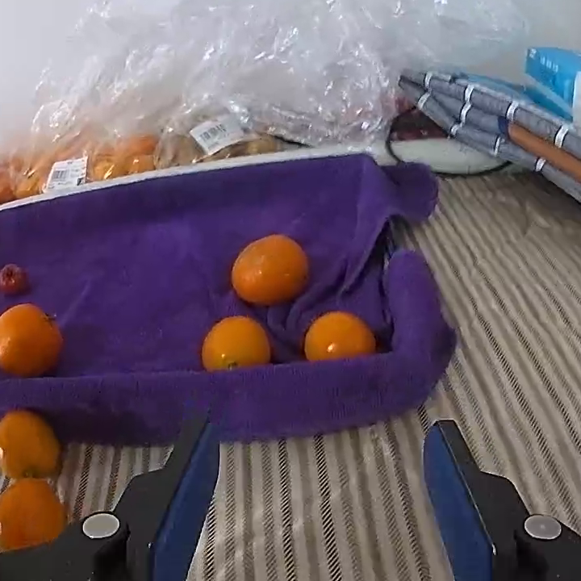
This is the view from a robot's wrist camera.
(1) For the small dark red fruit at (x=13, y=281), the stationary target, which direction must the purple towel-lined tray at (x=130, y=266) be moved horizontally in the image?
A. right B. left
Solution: B. left
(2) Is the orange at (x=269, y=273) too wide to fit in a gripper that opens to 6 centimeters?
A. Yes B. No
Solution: B. No
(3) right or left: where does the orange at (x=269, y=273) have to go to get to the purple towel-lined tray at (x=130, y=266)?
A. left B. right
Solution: A. left
